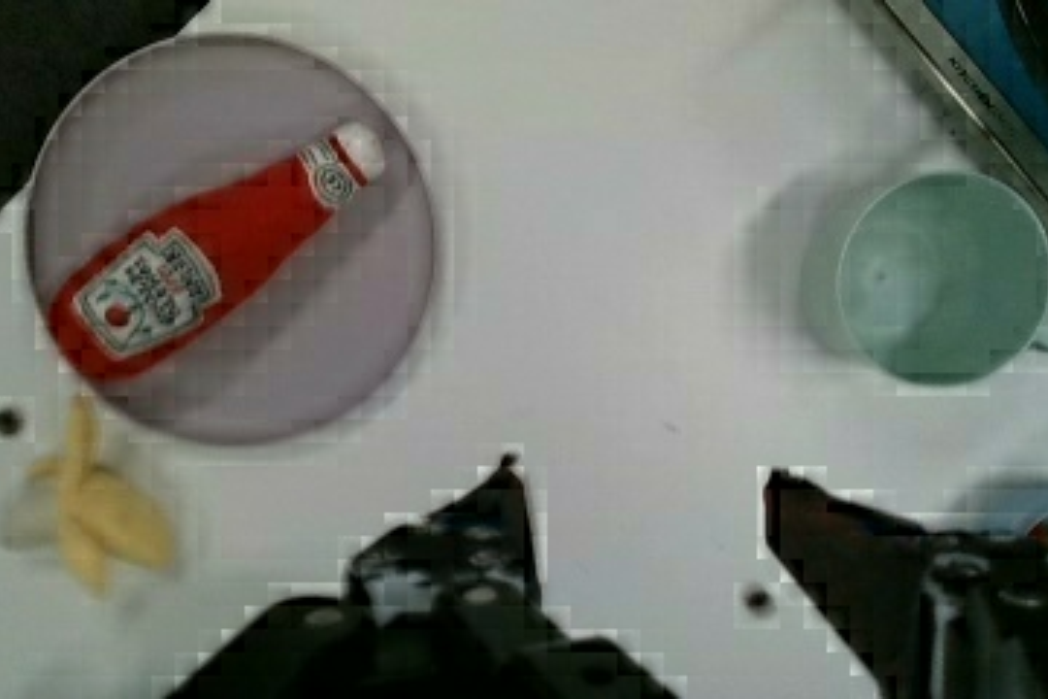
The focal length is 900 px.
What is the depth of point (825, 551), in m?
0.156
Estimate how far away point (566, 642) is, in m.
0.089
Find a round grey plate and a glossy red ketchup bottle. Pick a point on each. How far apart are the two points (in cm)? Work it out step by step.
Round grey plate: at (211, 106), depth: about 52.5 cm
Glossy red ketchup bottle: at (196, 257), depth: about 49.4 cm
Offset across the image: about 9.1 cm
Depth offset = 52.5 - 49.4 = 3.1 cm
Total distance = sqrt(offset across the image^2 + depth offset^2) = sqrt(9.1^2 + 3.1^2) = 9.6 cm
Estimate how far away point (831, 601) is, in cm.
15.6
